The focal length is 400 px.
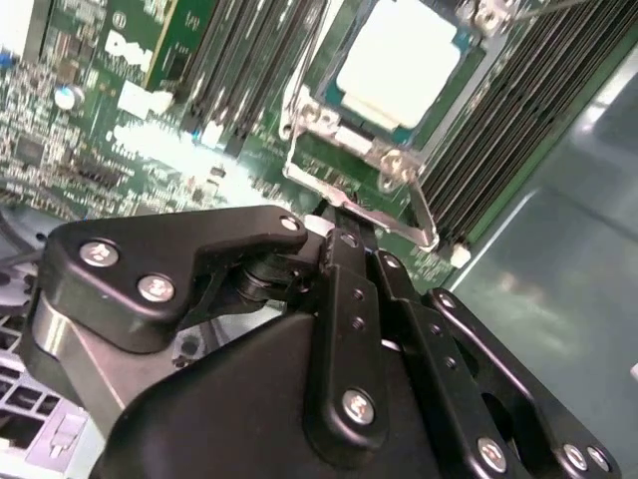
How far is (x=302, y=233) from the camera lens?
0.118 metres

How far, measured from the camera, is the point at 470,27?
0.165m

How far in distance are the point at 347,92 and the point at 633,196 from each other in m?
0.120

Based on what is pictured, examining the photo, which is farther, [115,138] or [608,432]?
[115,138]

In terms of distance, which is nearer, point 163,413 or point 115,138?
point 163,413

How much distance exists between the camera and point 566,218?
0.570 feet

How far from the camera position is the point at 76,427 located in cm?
18.3

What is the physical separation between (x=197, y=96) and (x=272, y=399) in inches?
5.75

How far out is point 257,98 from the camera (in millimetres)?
177

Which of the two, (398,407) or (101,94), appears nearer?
(398,407)

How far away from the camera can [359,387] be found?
6.6cm

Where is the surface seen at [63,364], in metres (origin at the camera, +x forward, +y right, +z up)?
(0.069, -0.045, -0.022)

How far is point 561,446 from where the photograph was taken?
8.0 centimetres

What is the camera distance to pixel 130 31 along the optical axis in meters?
0.164

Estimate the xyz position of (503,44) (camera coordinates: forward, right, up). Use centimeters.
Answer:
(17.2, 8.2, 8.5)

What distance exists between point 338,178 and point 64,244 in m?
0.145

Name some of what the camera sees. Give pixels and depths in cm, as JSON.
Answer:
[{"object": "single cpu", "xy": [399, 51], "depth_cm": 16.6}, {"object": "cpu cover", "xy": [311, 119], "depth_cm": 17.8}]

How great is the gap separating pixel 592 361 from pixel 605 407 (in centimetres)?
1.6
